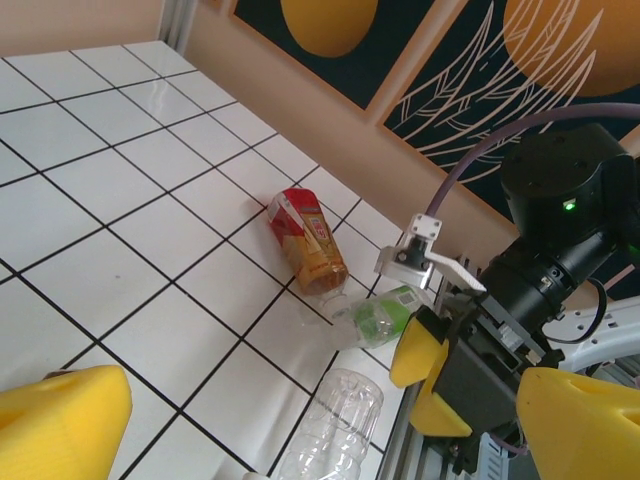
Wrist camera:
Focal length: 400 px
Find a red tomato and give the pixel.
No red tomato visible

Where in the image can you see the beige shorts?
Not in view

